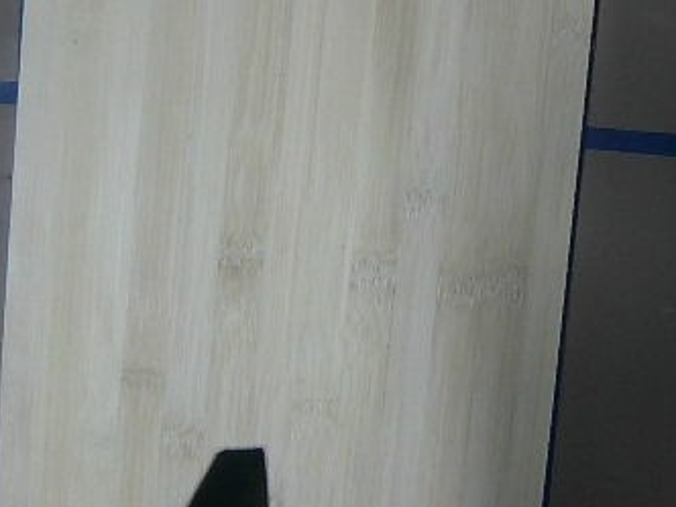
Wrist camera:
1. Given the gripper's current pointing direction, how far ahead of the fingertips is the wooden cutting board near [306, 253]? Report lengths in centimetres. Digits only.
24.5
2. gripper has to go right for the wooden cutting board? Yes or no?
No
